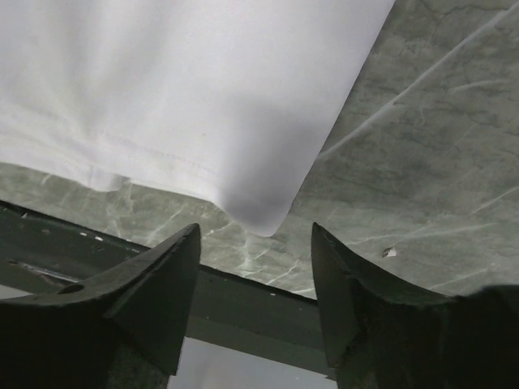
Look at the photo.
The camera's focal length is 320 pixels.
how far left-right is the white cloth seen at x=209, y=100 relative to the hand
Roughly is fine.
Estimate: 2 cm to the left.
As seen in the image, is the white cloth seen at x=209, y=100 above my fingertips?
Yes.
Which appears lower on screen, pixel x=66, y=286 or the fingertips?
In the picture, pixel x=66, y=286 appears lower than the fingertips.
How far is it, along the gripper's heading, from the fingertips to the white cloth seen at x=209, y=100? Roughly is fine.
4 cm forward.
